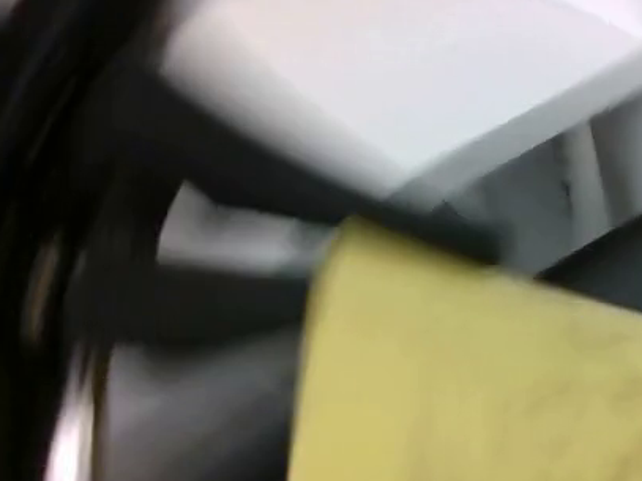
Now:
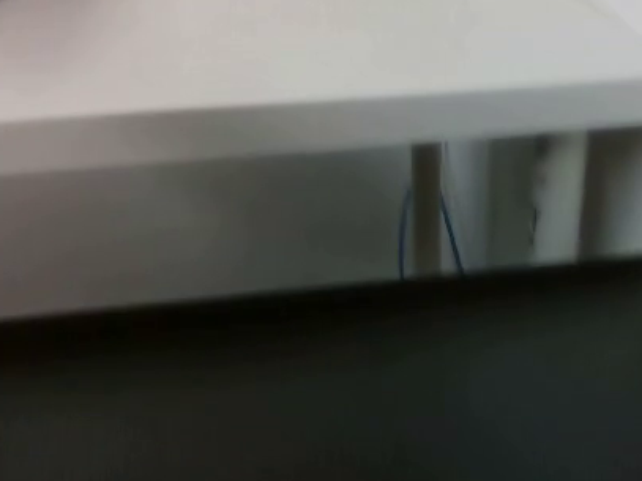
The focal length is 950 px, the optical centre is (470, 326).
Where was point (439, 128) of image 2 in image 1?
[490, 168]
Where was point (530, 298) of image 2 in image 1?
[615, 266]
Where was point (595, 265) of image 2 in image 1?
out of view
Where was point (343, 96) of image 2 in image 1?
[418, 178]
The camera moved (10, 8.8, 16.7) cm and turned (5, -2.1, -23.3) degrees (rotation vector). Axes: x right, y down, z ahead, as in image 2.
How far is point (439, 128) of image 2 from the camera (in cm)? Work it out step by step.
Same point in image 1: (490, 168)
Lens distortion: small
Without the rotation = (490, 168) rotated by (-5, 2.1, 23.3) degrees = (567, 277)
Parallax in y = 277 - 128 = 149 px
Pixels from centre = 277 - 326 = -49 px
Depth = (focal length * move down - pixels from centre * move ahead) / parallax = (950 * 8.8 - (-49) * 16.7) / 149 = (8360 - (-818.3)) / 149 = 9178.3 / 149 = 61.6 cm
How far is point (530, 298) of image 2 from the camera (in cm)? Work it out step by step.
Same point in image 1: (615, 266)
Lens distortion: small
Without the rotation = (615, 266) rotated by (-5, 2.1, 23.3) degrees = (645, 416)
Parallax in y = 416 - 298 = 118 px
Pixels from centre = 416 - 326 = 90 px
Depth = (focal length * move down - pixels from centre * move ahead) / parallax = (950 * 8.8 - 90 * 16.7) / 118 = (8360 - 1503) / 118 = 6857 / 118 = 58.1 cm
